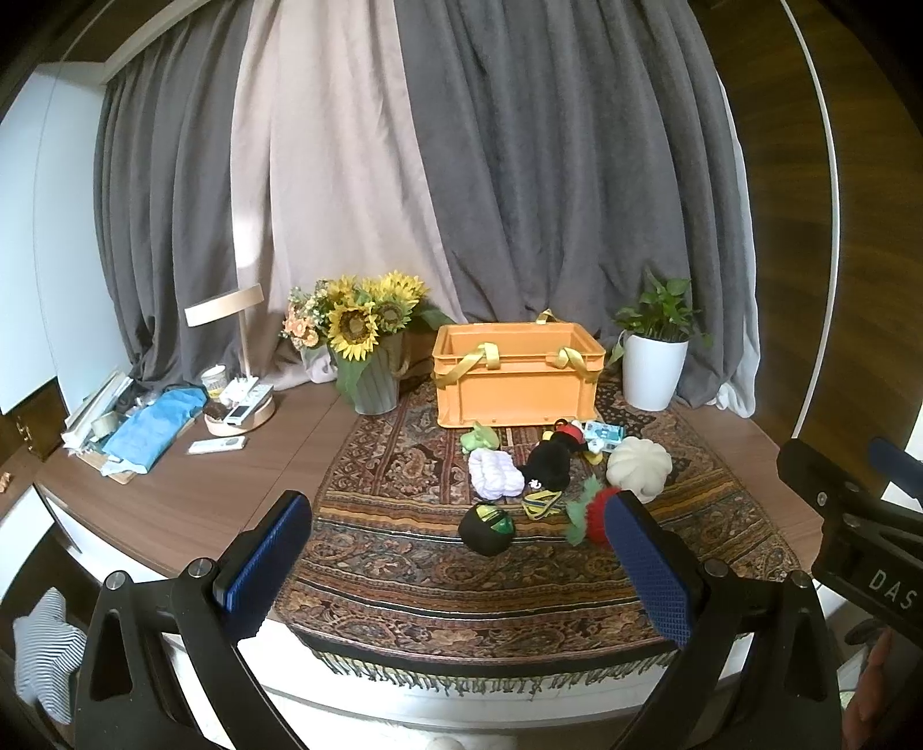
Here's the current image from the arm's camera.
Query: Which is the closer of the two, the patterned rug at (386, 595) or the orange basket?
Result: patterned rug
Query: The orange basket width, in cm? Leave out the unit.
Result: 28.3
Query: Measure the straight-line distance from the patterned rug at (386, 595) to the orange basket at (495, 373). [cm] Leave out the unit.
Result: 38.0
